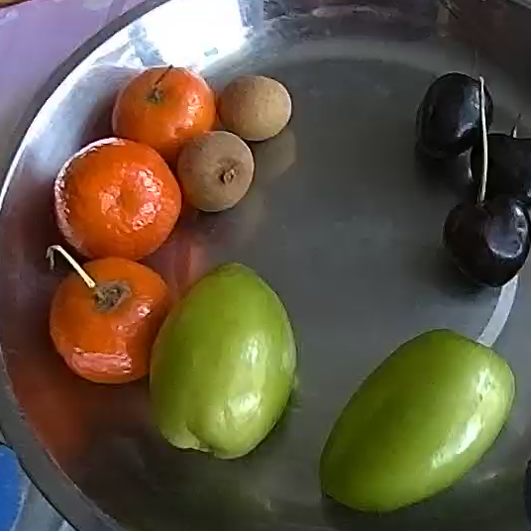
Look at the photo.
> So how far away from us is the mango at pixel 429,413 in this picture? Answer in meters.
Depth: 0.139m.
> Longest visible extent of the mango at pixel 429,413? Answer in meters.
Maybe 0.053m.
